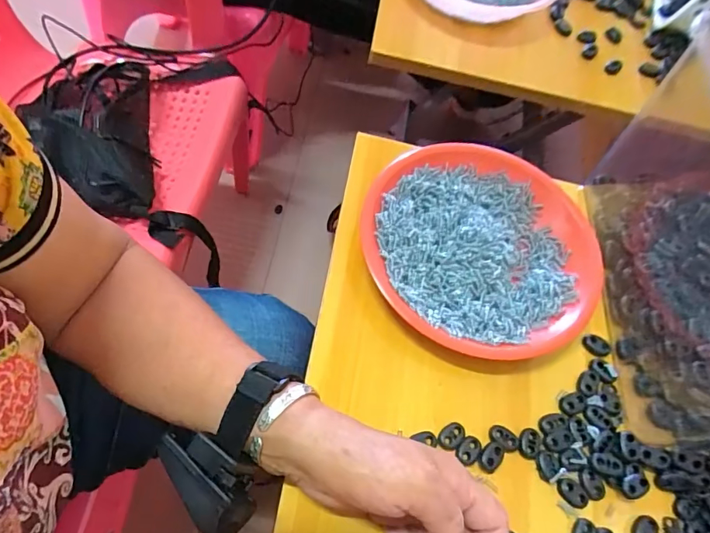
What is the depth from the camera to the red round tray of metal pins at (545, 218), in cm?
37.6
